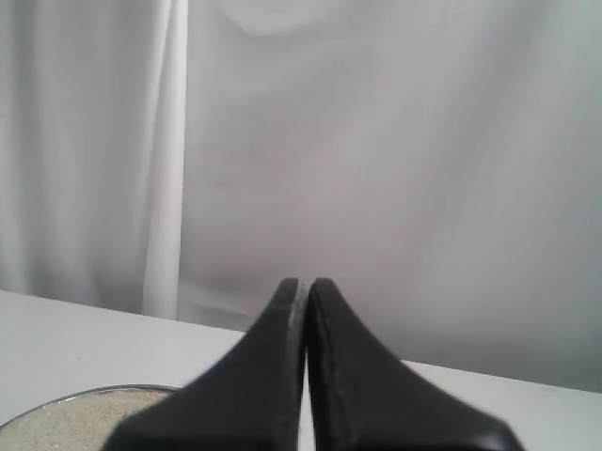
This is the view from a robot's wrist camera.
Prompt: Say the depth of the point at 310,129. Give it in mm.
Response: 845 mm.

Prompt: Guess how far the point at 204,28 is from the lens. Give it in mm.
Response: 855 mm.

Prompt: Would you say the point at 574,139 is behind the point at 276,40, depth-wise, from the camera's view? (Y/N)
Response: N.

Prompt: What's the camera's distance to the point at 169,65, in mm?
Response: 839 mm.

Prompt: the camera and the point at 469,249 less than 610 mm apart? (Y/N)
Response: N.

Prompt: Compute the norm of the vector from the point at 169,65 to the point at 469,249. Give it in mm.
Response: 616 mm.

Prompt: Is it more than 2000 mm from the camera to the point at 510,349? (Y/N)
Response: N.

